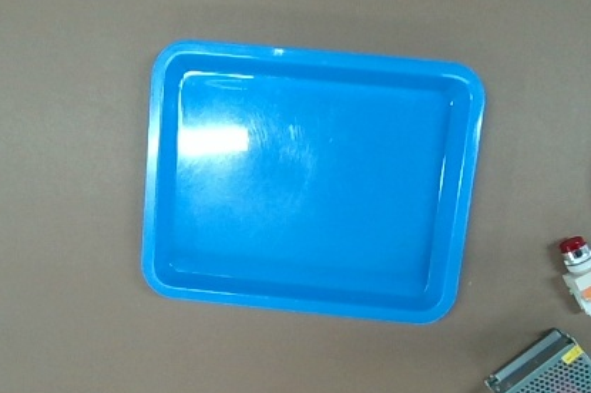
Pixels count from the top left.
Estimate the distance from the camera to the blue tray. It's about 23.2 inches away.
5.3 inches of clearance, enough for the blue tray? no
